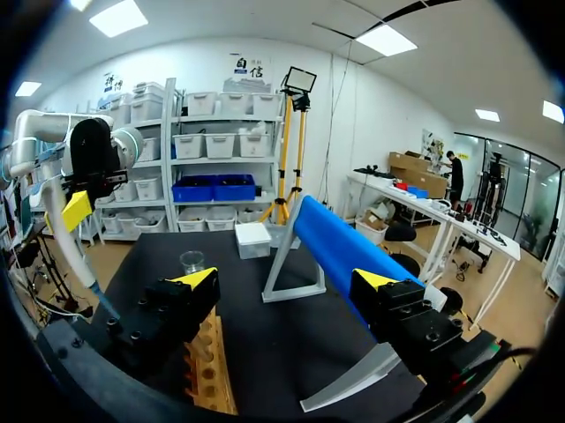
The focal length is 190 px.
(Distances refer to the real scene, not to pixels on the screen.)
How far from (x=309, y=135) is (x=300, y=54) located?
1.237 metres

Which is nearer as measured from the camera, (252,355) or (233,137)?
(252,355)

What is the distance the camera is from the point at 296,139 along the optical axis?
2314 millimetres

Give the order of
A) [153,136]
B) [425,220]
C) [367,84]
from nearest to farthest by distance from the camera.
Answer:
1. [153,136]
2. [367,84]
3. [425,220]

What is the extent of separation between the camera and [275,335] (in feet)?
1.043

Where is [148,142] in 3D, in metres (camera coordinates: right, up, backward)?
(-1.365, 0.633, -1.395)

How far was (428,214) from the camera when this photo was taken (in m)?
1.315

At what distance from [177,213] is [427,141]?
483.5cm

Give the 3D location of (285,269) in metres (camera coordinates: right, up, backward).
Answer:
(-0.003, -0.191, -0.540)

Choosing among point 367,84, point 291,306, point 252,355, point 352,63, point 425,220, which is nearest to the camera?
point 252,355

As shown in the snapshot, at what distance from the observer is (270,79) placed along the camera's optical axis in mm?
1982

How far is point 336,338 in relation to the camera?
308 millimetres

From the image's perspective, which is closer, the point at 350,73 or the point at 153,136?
the point at 153,136

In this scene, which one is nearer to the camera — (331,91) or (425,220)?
(331,91)

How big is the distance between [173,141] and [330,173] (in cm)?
212.6

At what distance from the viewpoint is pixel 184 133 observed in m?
1.819

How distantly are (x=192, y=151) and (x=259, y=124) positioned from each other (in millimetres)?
663

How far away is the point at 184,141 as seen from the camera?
144.2cm

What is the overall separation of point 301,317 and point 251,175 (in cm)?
203.0

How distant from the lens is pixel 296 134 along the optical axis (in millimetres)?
2289

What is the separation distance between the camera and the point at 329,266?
0.224 m

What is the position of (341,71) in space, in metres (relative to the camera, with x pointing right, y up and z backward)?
(0.823, 2.023, -2.180)

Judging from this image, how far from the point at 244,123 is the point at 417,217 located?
2984mm
